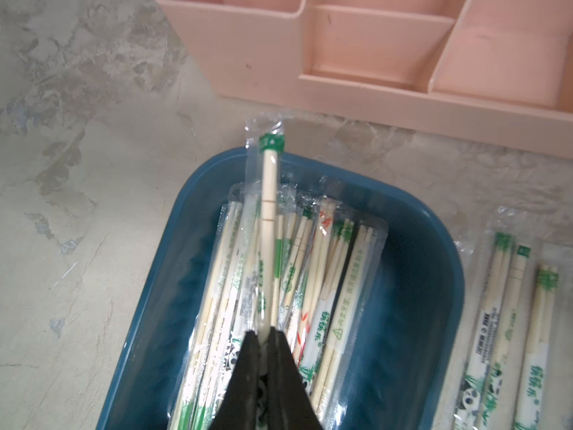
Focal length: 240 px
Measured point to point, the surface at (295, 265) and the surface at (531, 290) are 0.169 metres apart.
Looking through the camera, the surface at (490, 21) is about 0.172 metres away.
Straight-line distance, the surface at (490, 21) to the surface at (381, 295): 0.187 metres.
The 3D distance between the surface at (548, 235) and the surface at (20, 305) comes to 0.460 metres.
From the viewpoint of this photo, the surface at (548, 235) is 0.195 metres away.
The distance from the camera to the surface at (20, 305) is 0.216 metres.
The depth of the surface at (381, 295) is 0.192 metres.
